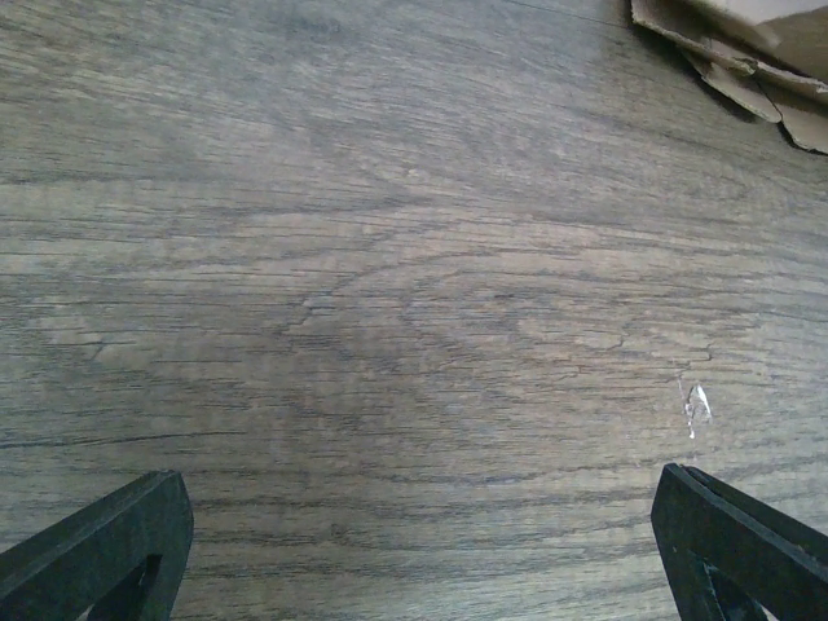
Operator: To slide the brown creased cardboard paper box at column 760, row 51 toward the centre of the photo, which side of it should I push, left or right?
[A] left
[B] right
Robot: [B] right
Operator: To get the brown creased cardboard paper box at column 760, row 51 more centred, should the arm rotate the camera a bit right?
[A] no
[B] yes
Robot: [B] yes
